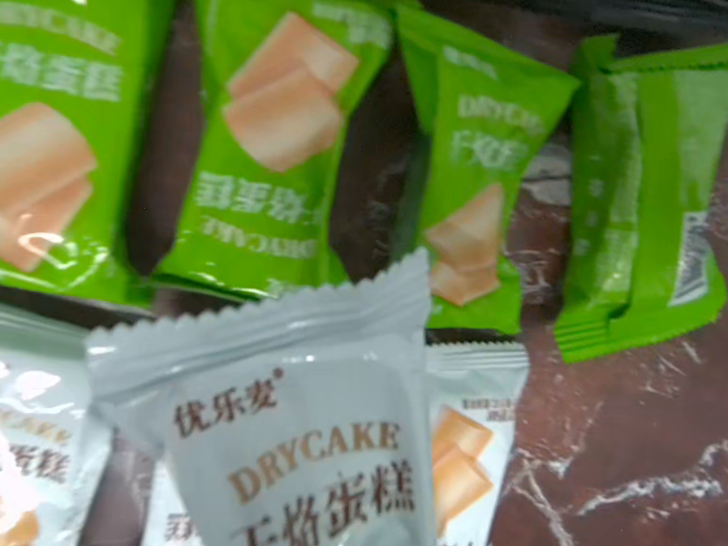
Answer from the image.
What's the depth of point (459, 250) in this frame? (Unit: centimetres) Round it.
In camera coordinates, point (459, 250) has a depth of 13 centimetres.
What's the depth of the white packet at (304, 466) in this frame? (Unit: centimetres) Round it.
In camera coordinates, the white packet at (304, 466) has a depth of 8 centimetres.
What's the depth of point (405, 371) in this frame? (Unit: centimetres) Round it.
In camera coordinates, point (405, 371) has a depth of 9 centimetres.
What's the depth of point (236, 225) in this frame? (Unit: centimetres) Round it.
In camera coordinates, point (236, 225) has a depth of 12 centimetres.
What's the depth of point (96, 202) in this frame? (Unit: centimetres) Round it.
In camera coordinates, point (96, 202) has a depth of 12 centimetres.
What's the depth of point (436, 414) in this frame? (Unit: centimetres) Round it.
In camera coordinates, point (436, 414) has a depth of 15 centimetres.
